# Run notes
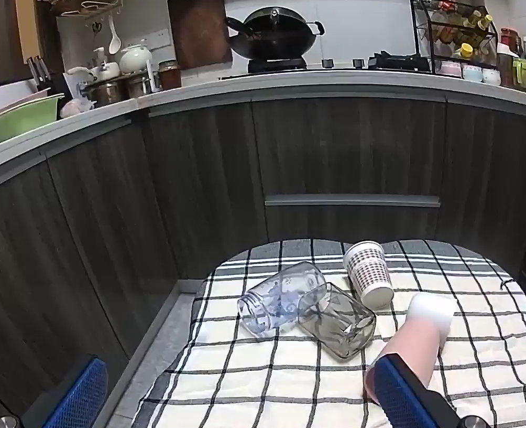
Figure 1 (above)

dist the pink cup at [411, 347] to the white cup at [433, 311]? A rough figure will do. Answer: 0.08 meters
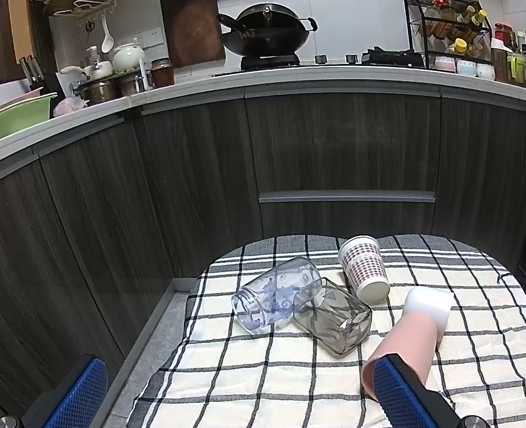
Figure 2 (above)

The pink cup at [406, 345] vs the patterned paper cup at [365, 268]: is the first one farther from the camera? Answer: no
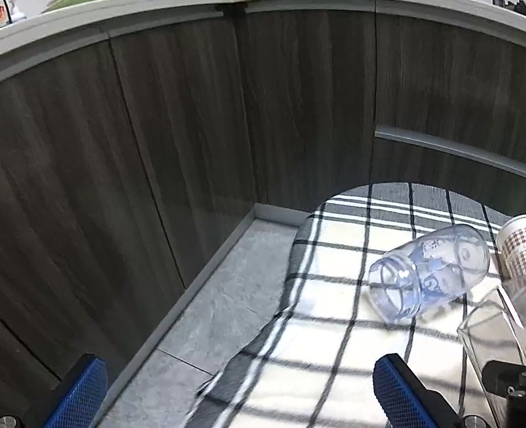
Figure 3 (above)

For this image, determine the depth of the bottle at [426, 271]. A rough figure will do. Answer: 0.25 meters
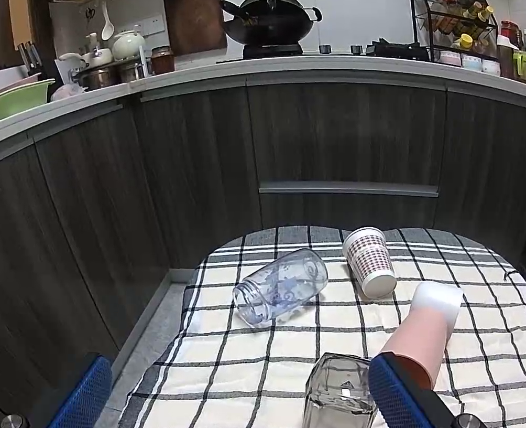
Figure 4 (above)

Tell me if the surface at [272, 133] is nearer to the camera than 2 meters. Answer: yes
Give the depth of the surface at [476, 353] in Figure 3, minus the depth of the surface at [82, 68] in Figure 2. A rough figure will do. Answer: -1.11 meters
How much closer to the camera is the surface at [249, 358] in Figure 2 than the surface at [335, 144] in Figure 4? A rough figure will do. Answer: 0.55 meters
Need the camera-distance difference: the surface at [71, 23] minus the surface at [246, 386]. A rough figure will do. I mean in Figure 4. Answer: 0.91 meters
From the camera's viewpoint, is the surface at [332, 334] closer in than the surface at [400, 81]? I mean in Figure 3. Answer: yes
